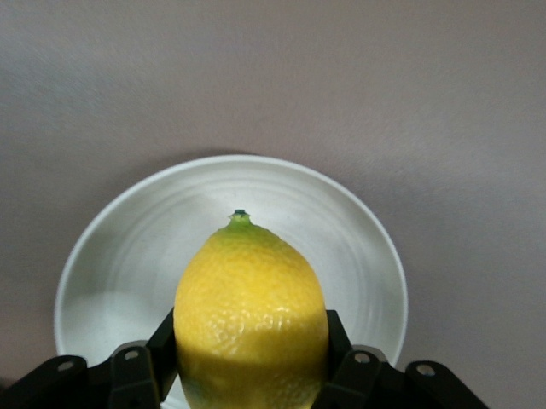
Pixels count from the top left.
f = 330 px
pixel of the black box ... no black box visible
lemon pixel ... (251, 319)
